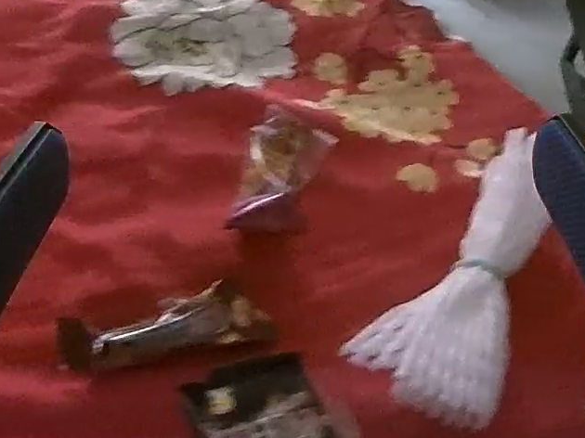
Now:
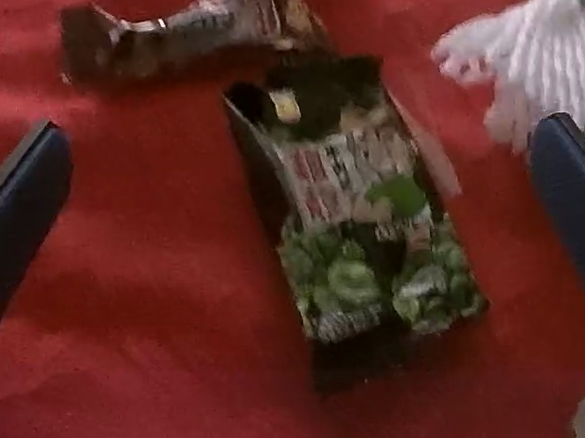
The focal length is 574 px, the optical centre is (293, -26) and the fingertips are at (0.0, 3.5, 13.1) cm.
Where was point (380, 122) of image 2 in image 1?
[298, 405]
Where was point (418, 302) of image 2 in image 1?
out of view
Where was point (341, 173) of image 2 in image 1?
out of view
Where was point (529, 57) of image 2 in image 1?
[423, 351]
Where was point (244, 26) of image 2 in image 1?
[196, 329]
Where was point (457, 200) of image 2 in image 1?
out of view
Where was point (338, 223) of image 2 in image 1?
out of view
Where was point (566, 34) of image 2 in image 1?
[468, 317]
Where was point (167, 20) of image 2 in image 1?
[136, 331]
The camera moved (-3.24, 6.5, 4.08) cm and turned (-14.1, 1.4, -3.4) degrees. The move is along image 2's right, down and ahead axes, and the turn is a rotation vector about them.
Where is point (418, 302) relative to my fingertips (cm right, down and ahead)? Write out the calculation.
In image 1: out of view, so can't triangulate
Estimated depth ≈ 11.1 cm
Right of the camera ≈ 2.8 cm
Down from the camera ≈ 7.3 cm
From the fingertips = (right, down, depth) - fingertips = (2.8, 7.3, 11.1) - (0.0, 3.5, 13.1) = (2.8, 3.8, -2.0) cm
Between the fingers? no
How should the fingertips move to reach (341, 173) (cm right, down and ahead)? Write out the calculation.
In image 1: out of view, so can't triangulate
Estimated depth ≈ 12.8 cm
Right of the camera ≈ 1.1 cm
Down from the camera ≈ 4.7 cm
From the fingertips = (right, down, depth) - fingertips = (1.1, 4.7, 12.8) - (0.0, 3.5, 13.1) = (1.1, 1.2, -0.3) cm
Between the fingers? maybe
